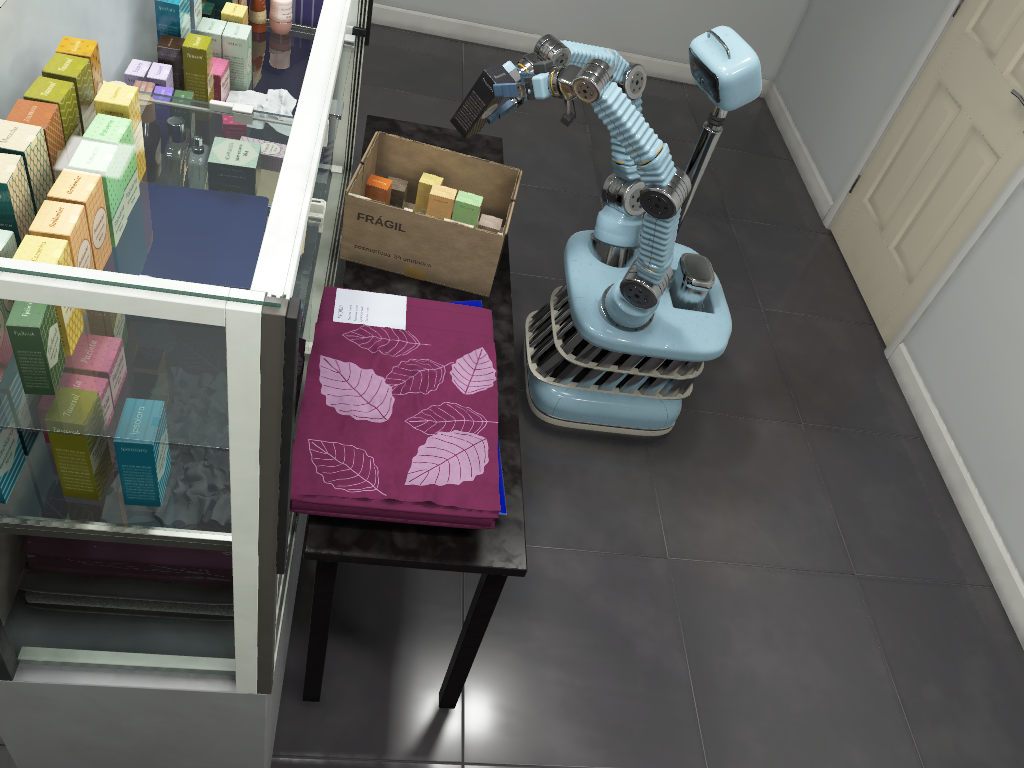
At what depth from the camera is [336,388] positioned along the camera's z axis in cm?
165.4

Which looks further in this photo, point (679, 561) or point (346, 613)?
point (679, 561)

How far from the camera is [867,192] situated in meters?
3.722

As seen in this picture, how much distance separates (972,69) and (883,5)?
0.799 metres

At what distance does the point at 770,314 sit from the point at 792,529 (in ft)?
3.450

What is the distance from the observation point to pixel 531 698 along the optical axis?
2156 millimetres

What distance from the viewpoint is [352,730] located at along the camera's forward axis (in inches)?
79.17

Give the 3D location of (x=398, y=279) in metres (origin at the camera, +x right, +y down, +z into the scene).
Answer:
(-0.269, -0.248, 2.064)

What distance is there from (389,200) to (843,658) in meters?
1.756

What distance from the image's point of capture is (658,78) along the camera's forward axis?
4.691 metres

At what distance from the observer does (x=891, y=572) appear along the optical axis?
268.0 cm

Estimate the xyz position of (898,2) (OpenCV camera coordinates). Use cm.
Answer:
(162.2, -160.1, 365.6)

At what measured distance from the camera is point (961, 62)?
10.533ft

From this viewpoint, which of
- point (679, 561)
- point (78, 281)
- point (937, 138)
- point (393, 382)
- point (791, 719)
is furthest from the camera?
point (937, 138)

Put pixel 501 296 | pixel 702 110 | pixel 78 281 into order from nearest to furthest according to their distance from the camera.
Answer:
1. pixel 78 281
2. pixel 501 296
3. pixel 702 110

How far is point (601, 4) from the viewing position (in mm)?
4410

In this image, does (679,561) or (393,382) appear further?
(679,561)

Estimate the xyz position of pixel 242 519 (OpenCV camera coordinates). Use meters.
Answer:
(-0.331, 0.166, 1.070)

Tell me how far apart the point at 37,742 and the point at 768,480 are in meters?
2.140

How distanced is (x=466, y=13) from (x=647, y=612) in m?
3.276

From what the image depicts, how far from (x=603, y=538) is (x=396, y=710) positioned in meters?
0.786

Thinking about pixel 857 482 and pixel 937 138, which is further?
pixel 937 138

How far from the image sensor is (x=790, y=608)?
250.8 centimetres
